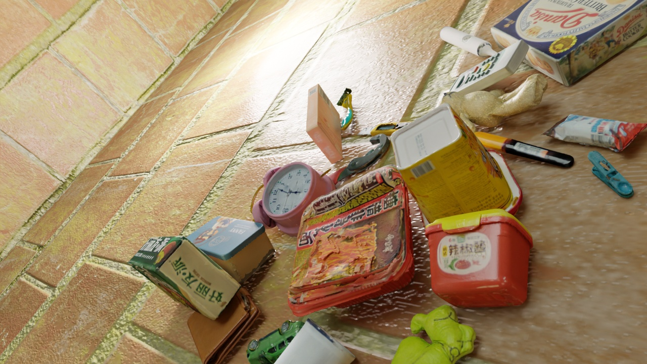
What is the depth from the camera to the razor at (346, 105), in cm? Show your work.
Edge pixels: (345, 89), (347, 127)
True size across the line of sight ≈ 7.3 cm
Size in the image = √((347 - 345)² + (127 - 89)²) = 38 px
Focal length ≈ 460 px
Depth = focal length · true size / size in the image = 460 · 7.3 / 38 = 88.4 cm
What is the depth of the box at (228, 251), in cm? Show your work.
Edge pixels: (211, 219), (263, 264)
True size across the line of sight ≈ 11.3 cm
Size in the image = √((263 - 211)² + (264 - 219)²) = 69 px
Depth = focal length · true size / size in the image = 460 · 11.3 / 69 = 75.3 cm
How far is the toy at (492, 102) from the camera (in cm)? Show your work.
Edge pixels: (437, 105), (547, 82)
True size across the line of sight ≈ 14.8 cm
Size in the image = √((547 - 437)² + (105 - 82)²) = 112 px
Depth = focal length · true size / size in the image = 460 · 14.8 / 112 = 60.8 cm
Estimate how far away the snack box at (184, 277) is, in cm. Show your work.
Edge pixels: (145, 242), (226, 306)
True size across the line of sight ≈ 16.3 cm
Size in the image = √((226 - 145)² + (306 - 242)²) = 103 px
Depth = focal length · true size / size in the image = 460 · 16.3 / 103 = 72.8 cm
